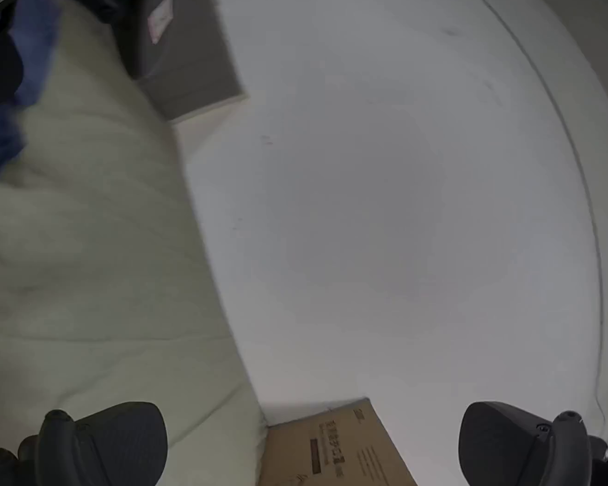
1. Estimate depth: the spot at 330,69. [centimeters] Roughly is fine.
116
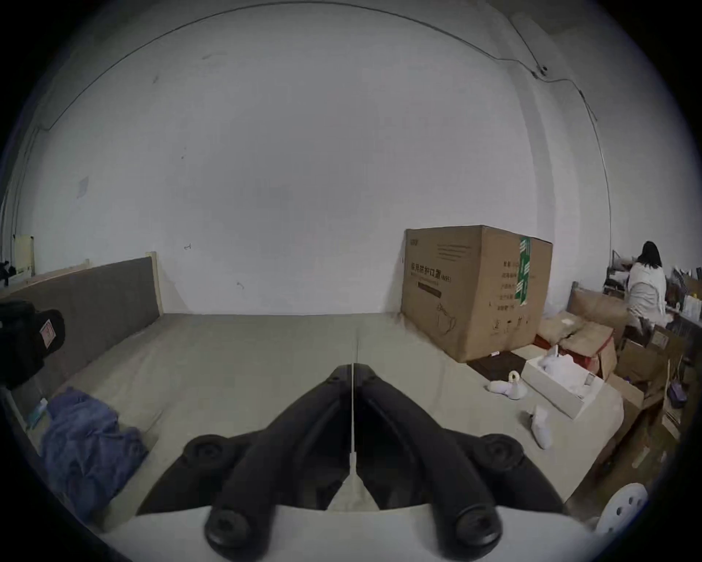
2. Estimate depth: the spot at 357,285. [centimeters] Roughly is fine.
114
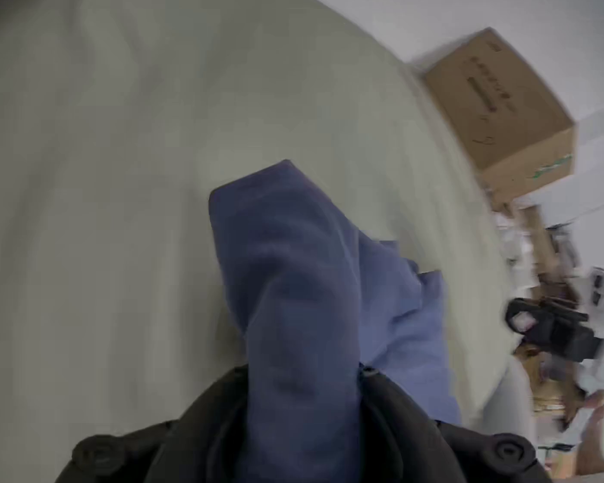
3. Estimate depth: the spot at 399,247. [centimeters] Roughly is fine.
23
